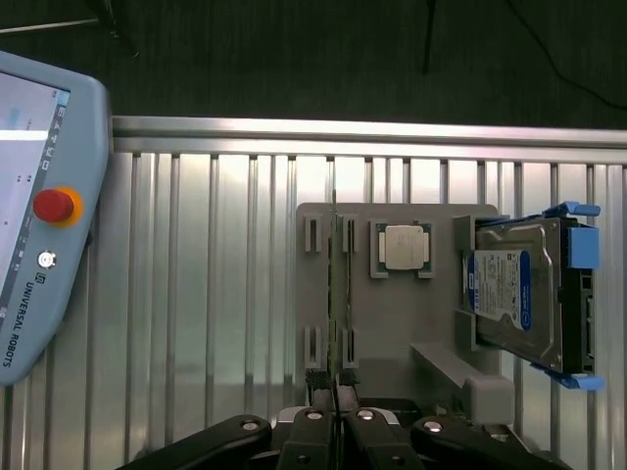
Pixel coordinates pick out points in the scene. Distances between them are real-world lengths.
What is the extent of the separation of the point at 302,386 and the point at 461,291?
18.8 centimetres

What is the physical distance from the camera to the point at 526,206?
0.404 metres

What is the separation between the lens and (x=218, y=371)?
38.9cm

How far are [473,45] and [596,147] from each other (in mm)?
1060

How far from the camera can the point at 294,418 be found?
0.107 metres

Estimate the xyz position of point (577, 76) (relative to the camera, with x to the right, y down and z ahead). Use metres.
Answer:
(0.905, -0.556, 1.303)

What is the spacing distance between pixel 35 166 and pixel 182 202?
0.133 meters

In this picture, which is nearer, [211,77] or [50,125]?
[50,125]

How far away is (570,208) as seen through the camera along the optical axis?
24.4 cm

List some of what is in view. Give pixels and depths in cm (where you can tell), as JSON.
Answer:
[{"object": "pale blue teach pendant", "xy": [43, 225], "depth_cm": 34.9}, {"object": "ram", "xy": [334, 283]}, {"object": "hard drive", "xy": [514, 293], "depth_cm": 29.3}, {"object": "square silver CPU", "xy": [401, 246], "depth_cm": 37.7}, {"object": "gray parts tray", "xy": [391, 328], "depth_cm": 38.7}]

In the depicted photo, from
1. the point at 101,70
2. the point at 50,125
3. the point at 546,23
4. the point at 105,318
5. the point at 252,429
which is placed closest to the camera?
the point at 252,429

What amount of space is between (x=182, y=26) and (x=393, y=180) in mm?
1158

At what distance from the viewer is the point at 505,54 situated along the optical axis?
4.237ft

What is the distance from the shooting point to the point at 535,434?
398 millimetres

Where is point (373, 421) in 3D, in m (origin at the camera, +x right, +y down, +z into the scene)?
(0.017, 0.049, 0.104)

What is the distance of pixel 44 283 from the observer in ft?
1.141

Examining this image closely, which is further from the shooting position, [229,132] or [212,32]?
[212,32]

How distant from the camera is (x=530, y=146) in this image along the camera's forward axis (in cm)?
41.3
